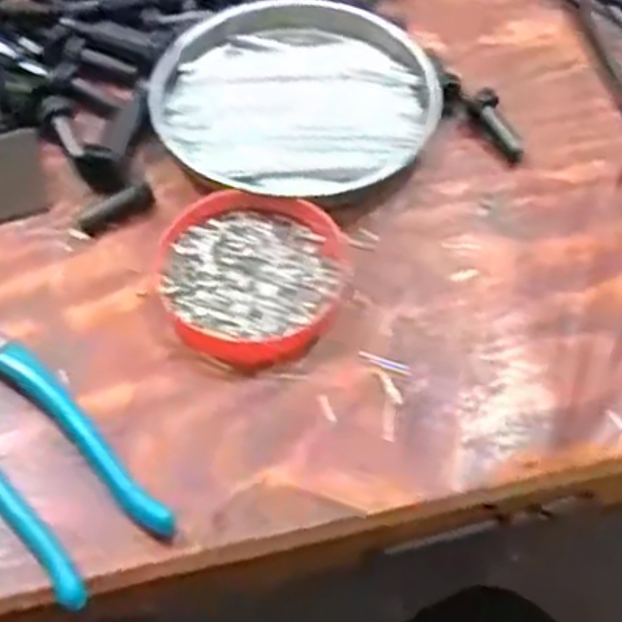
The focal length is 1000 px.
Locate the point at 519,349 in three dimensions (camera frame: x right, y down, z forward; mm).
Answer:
(87, 16, 424)

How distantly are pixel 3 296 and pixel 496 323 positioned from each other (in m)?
0.21

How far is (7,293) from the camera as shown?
432 millimetres

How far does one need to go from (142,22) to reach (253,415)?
23.1 centimetres

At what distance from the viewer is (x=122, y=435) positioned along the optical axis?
15.38 inches

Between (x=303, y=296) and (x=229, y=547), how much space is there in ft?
0.37

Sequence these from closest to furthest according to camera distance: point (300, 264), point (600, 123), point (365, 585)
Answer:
point (300, 264), point (600, 123), point (365, 585)

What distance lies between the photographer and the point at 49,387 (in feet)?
1.31

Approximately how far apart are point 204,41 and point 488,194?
167 mm

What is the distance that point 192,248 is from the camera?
44.1 cm

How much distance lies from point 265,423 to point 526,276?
0.443 feet

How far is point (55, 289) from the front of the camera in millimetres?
439

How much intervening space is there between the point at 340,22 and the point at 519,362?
21.0 cm

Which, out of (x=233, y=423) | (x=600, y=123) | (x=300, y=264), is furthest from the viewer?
(x=600, y=123)

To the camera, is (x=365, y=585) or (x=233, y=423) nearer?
(x=233, y=423)

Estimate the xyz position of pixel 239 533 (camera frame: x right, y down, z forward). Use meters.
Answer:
(-0.027, 0.083, 0.377)

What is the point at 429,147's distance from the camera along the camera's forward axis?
480 mm

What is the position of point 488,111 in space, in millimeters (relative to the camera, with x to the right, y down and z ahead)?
(86, -96, 486)

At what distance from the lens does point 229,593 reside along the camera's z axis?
112.8 centimetres

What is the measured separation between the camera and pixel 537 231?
461 mm

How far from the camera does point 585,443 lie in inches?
15.70

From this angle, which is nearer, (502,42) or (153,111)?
(153,111)
